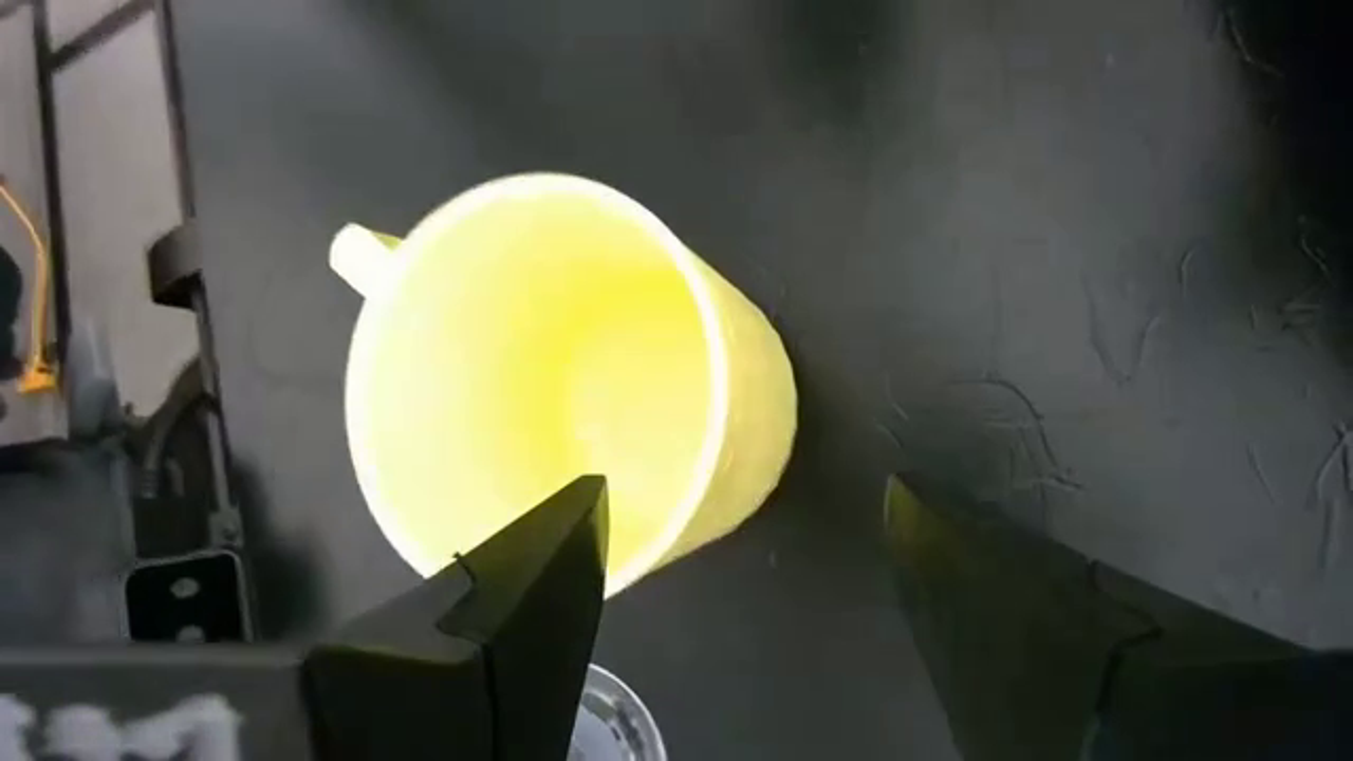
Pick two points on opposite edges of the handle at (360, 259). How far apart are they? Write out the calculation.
Actual span ~ 1.3 cm
Opposite edges: (352, 286), (369, 232)
Span in pixels = sqrt((369 - 352)**2 + (286 - 232)**2) = 57 px
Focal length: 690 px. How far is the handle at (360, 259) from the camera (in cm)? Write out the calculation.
Depth = focal length * actual span / span in pixels = 690 * 1.3 / 57 = 15.7 cm
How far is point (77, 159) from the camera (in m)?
1.72
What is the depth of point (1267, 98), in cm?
16.4
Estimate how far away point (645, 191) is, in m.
0.22
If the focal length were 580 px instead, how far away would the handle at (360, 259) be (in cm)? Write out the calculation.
Depth = focal length * actual span / span in pixels = 580 * 1.3 / 57 = 13.2 cm
